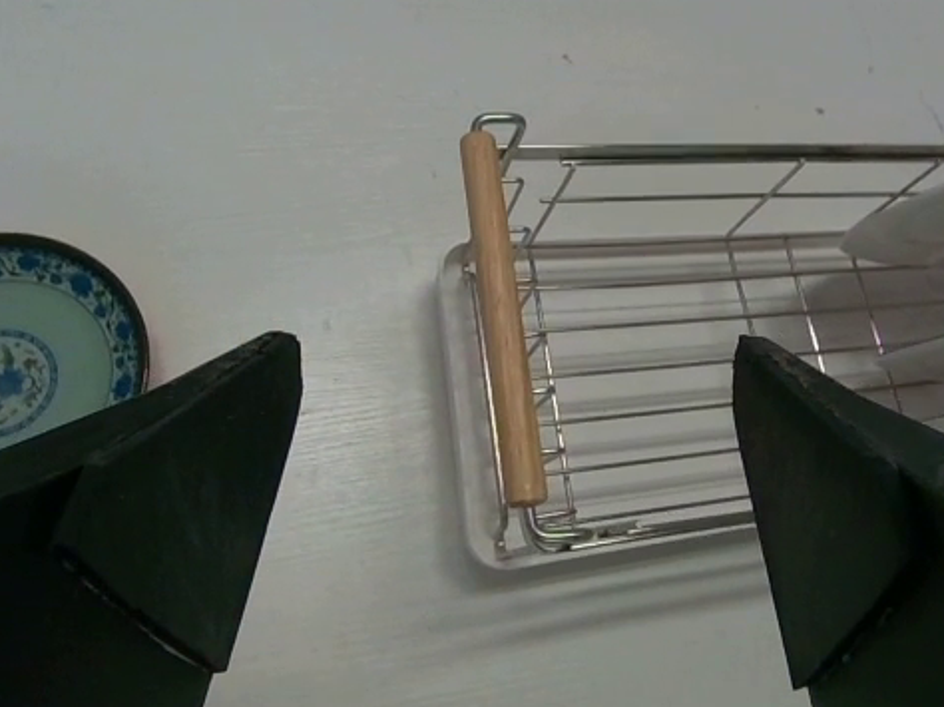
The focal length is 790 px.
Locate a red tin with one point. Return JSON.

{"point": null}

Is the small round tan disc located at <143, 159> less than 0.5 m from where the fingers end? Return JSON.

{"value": null}

